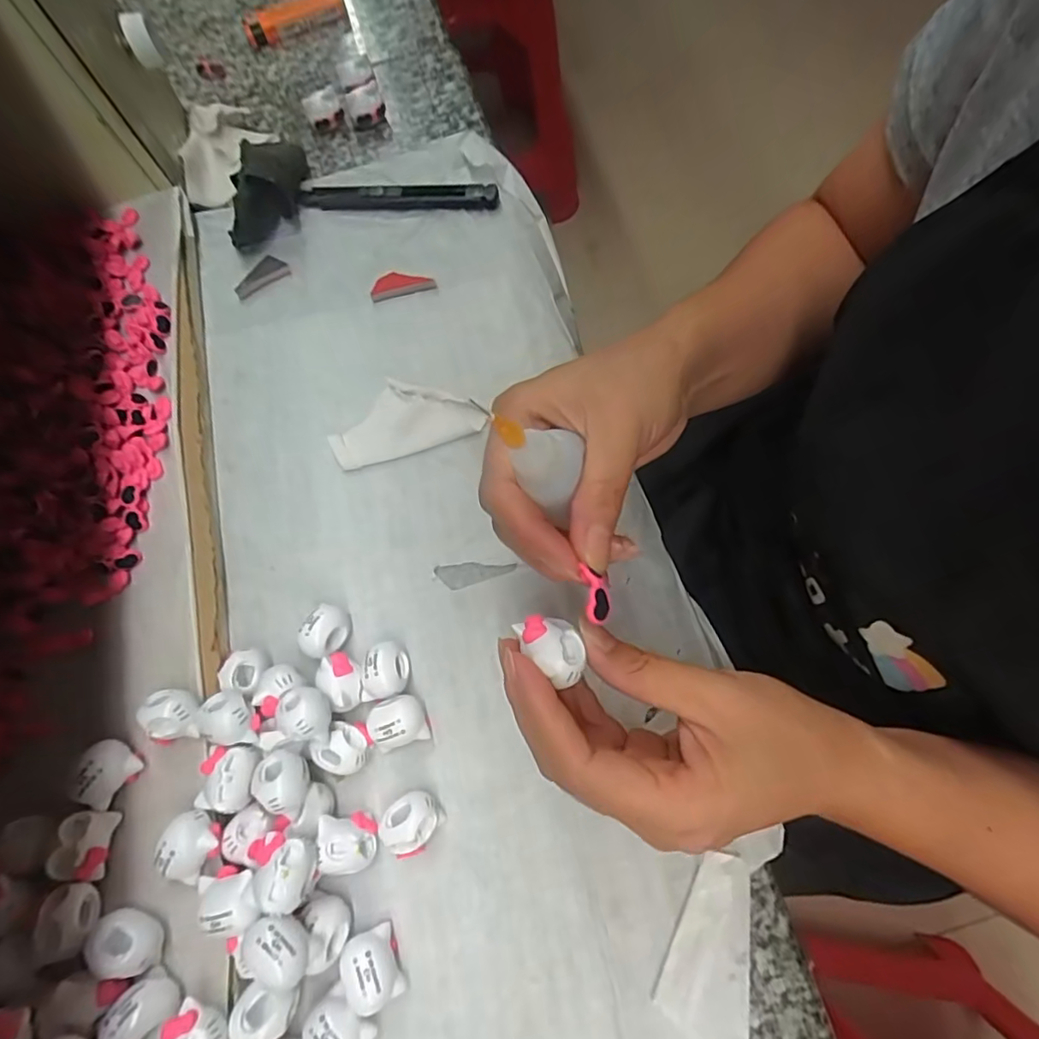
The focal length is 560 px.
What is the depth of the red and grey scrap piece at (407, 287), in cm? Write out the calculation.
Opposite edges: (370, 296), (435, 281)
Actual span ≈ 4.0 cm
Apparent span = √((435 − 370)² + (296 − 281)²) = 67 px
Depth = focal length × actual span / apparent span = 560 × 4.0 / 67 = 33.4 cm
